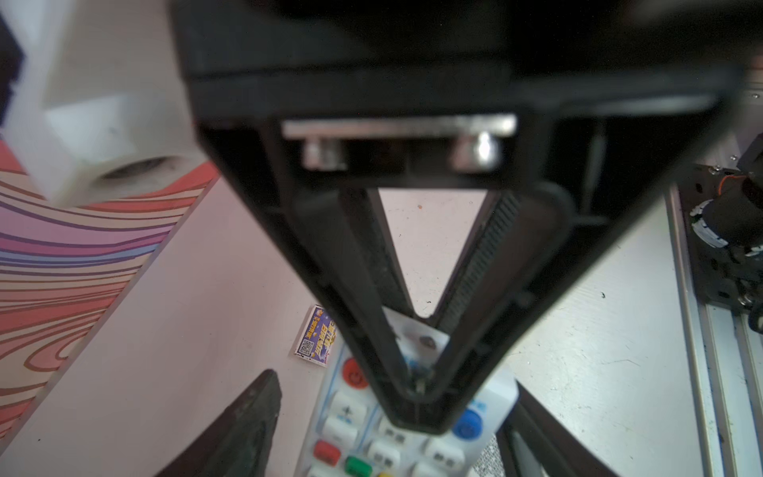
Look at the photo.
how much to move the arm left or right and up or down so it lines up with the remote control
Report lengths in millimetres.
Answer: Left: 4 mm; down: 8 mm.
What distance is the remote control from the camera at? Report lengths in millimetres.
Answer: 83 mm.
